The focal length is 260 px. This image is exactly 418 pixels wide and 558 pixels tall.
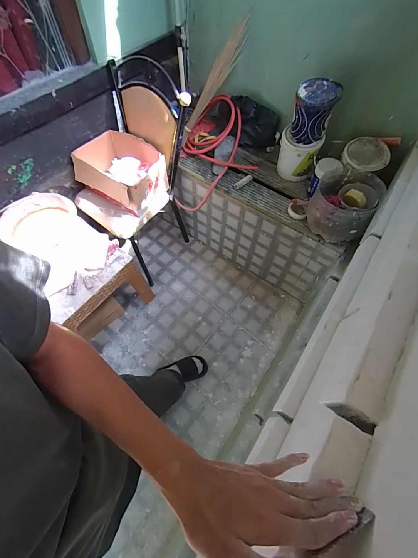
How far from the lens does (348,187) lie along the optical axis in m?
1.008

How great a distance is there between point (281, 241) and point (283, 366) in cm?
59.4

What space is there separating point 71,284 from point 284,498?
3.426 feet

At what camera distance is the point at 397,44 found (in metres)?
0.857

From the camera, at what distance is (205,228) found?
156.1 centimetres

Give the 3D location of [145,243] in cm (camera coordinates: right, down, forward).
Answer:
(-41.6, -23.4, 171.0)

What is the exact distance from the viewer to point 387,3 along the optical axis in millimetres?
796

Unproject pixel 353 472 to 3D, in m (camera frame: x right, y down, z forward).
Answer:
(0.160, 0.214, 0.288)

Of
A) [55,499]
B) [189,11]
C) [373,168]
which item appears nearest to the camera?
[55,499]

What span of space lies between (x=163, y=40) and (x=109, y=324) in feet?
4.401

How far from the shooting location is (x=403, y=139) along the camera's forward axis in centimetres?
99.7

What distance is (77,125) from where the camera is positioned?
106.9 centimetres

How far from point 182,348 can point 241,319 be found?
36.3cm

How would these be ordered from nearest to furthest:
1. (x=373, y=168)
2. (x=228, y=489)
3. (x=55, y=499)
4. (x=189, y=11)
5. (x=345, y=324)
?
1. (x=228, y=489)
2. (x=55, y=499)
3. (x=345, y=324)
4. (x=373, y=168)
5. (x=189, y=11)

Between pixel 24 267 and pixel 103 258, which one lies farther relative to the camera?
pixel 103 258

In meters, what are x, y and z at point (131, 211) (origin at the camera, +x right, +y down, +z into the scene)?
(-0.347, -0.302, 1.170)

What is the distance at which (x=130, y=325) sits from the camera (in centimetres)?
145.3

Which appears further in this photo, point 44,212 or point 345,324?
point 44,212

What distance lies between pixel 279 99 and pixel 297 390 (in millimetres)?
1222

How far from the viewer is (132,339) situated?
1.425 meters

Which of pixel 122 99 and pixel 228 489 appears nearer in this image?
pixel 228 489

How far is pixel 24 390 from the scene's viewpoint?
25.4 centimetres

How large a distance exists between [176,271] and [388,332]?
1331 mm
